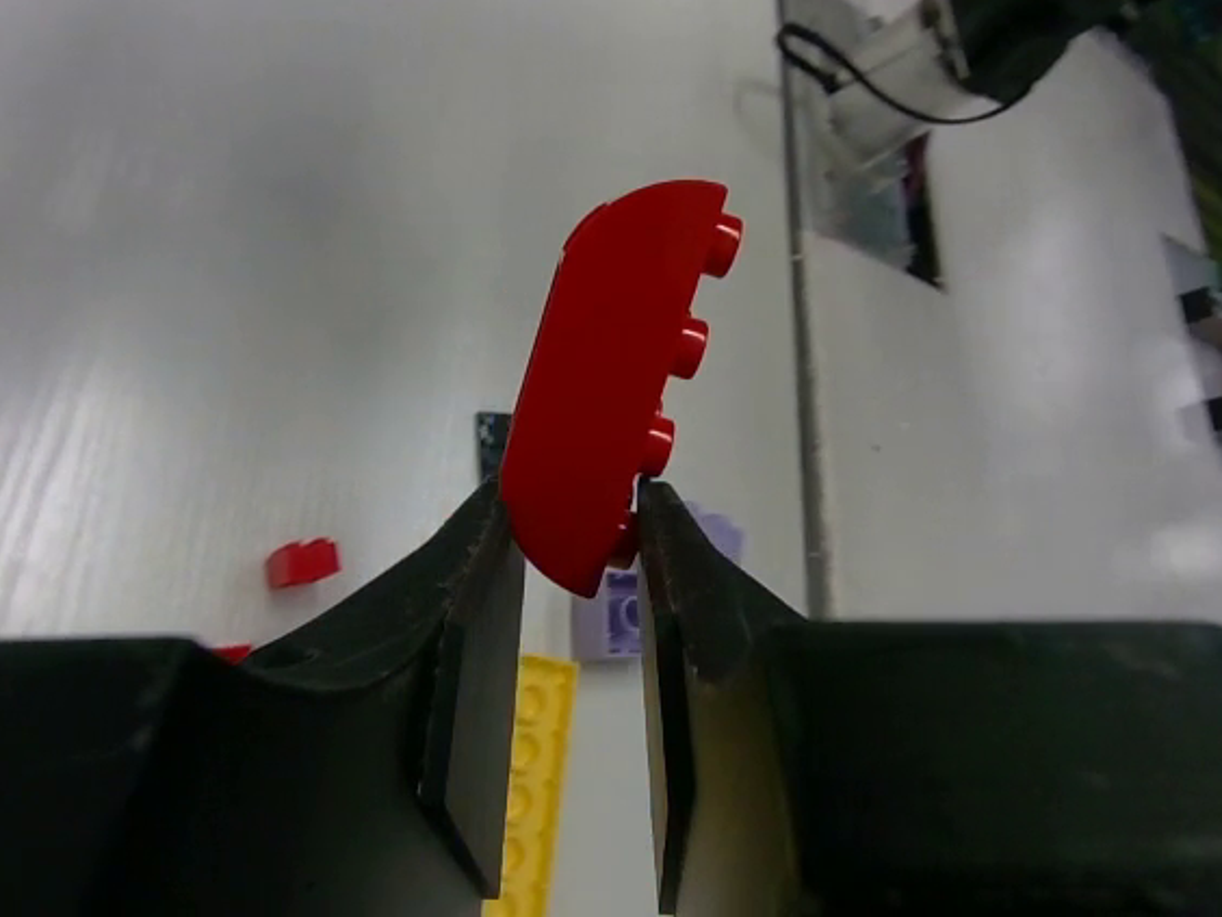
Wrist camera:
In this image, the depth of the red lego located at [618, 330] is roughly 12.0 centimeters.
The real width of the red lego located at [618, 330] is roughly 1.9 centimeters.
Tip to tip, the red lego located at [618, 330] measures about 6.0 centimeters.
